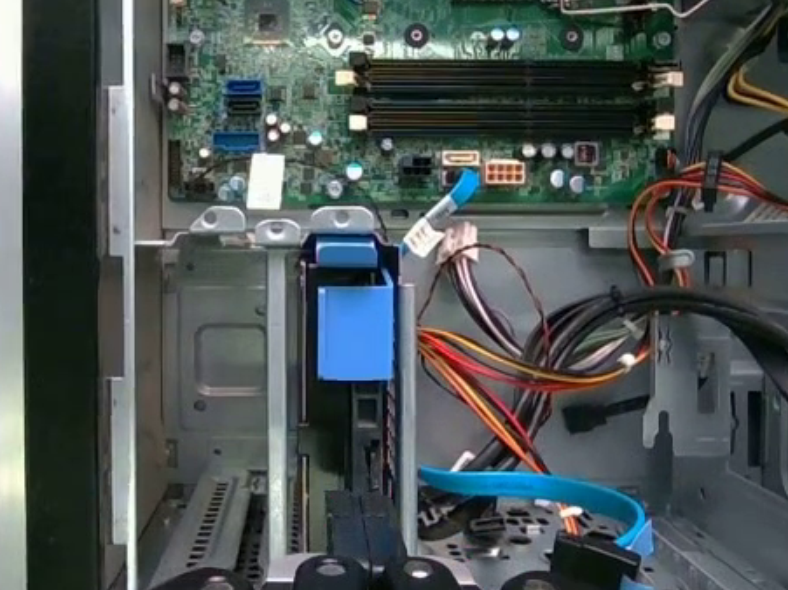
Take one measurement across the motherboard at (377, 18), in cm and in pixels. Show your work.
Physical size ≈ 24.1 cm
Edges: (168, 18), (673, 18)
Size in the image = 673 - 168 = 505 px
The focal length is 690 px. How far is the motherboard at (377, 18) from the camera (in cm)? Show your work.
Distance = focal length · physical size / size in the image = 690 · 24.1 / 505 = 32.9 cm
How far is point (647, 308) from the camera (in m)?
0.286
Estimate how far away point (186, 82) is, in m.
0.325
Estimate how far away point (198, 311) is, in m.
0.345
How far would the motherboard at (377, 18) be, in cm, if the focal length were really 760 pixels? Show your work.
Distance = focal length · physical size / size in the image = 760 · 24.1 / 505 = 36.3 cm
